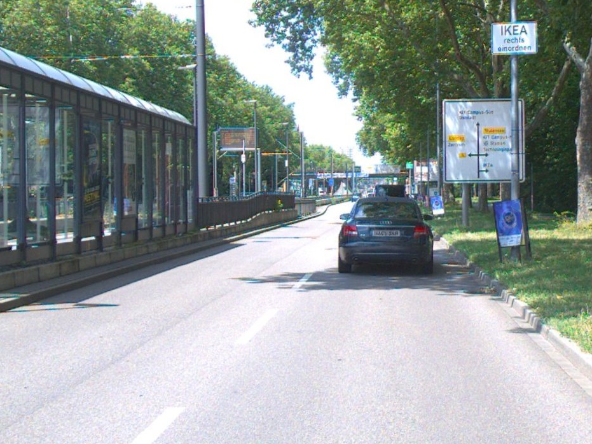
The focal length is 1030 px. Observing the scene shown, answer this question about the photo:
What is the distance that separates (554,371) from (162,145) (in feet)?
56.9

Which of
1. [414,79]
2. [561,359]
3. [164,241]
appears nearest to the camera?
[561,359]

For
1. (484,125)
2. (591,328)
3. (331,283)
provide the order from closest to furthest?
(591,328)
(331,283)
(484,125)

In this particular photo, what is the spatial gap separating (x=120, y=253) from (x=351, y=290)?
5.89m

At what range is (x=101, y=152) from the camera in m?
19.9

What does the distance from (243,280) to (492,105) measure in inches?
936

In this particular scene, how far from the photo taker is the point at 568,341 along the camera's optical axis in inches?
409

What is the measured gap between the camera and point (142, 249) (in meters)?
22.6

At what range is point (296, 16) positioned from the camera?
4875cm

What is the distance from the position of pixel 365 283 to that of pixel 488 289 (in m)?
2.38

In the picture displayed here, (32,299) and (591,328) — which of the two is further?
(32,299)

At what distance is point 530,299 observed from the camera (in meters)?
14.1

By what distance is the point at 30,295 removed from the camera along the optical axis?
14973 millimetres

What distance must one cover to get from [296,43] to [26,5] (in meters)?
26.7

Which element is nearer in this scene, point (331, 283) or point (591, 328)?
point (591, 328)

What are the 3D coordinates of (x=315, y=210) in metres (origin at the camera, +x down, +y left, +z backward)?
(-0.84, -1.40, -76.14)

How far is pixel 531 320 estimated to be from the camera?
12.6 meters

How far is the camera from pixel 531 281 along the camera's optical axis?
1628 centimetres

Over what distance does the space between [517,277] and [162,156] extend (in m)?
11.1

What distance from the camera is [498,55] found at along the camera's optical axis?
20011mm

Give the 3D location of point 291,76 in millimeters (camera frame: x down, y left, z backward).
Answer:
(-6709, 216, -49657)

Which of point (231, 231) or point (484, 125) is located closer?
point (231, 231)

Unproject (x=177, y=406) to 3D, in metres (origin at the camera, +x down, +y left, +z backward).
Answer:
(1.32, 0.88, -7.90)
